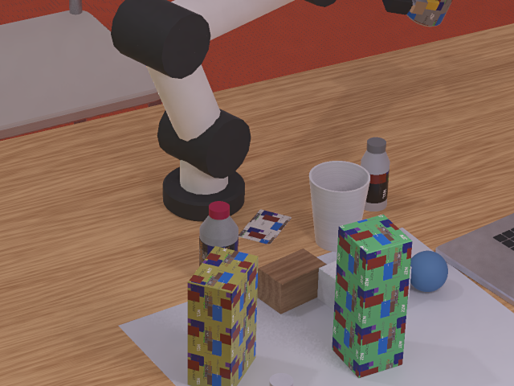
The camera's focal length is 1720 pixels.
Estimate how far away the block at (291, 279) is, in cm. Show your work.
True span ≈ 7.1 cm
Endpoints: (281, 258), (302, 303)
Span in pixels = sqrt((302 - 281)^2 + (303 - 258)^2) = 50 px
Depth = focal length * true span / span in pixels = 1720 * 7.1 / 50 = 244.2 cm
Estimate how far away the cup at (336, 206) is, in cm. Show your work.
True span ≈ 7.8 cm
Endpoints: (312, 206), (364, 206)
Span in pixels = 364 - 312 = 52 px
Depth = focal length * true span / span in pixels = 1720 * 7.8 / 52 = 258.0 cm
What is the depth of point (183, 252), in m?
2.578
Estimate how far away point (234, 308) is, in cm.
222.3
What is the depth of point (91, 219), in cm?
265.1
